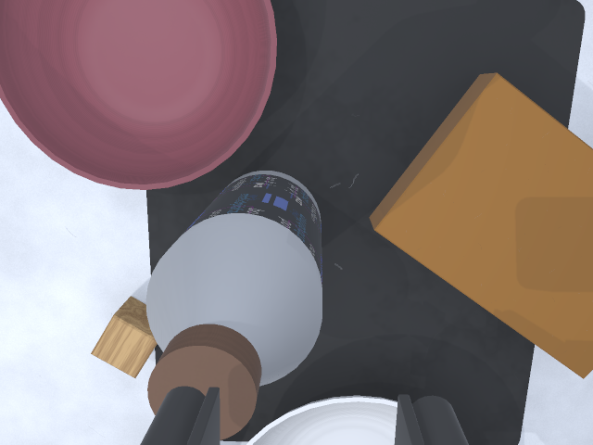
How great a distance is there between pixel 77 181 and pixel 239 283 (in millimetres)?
192

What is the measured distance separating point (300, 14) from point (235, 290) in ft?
0.603

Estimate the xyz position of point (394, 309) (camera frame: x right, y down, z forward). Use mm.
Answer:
(63, 56, 327)

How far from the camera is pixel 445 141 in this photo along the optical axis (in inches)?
10.59

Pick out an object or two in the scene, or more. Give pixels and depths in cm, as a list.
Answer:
- cube [127,338]: 30.6 cm
- bottle [238,295]: 16.4 cm
- bowl [132,82]: 29.4 cm
- box [536,226]: 27.8 cm

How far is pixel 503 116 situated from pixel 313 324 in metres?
0.157

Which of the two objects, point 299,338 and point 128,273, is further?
point 128,273

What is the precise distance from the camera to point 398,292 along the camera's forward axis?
1.063ft

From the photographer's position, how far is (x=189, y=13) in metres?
0.283

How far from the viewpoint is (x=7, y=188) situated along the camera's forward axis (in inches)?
12.51

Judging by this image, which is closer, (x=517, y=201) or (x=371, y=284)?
(x=517, y=201)

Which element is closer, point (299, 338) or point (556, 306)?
point (299, 338)

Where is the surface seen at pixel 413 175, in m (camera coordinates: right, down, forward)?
(0.065, -0.026, 0.280)

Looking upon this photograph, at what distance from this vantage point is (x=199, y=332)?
145mm

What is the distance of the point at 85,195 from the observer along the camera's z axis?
317 mm

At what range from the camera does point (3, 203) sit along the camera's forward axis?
1.051ft

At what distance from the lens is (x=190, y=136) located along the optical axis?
29.3 centimetres

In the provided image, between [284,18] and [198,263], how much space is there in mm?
171
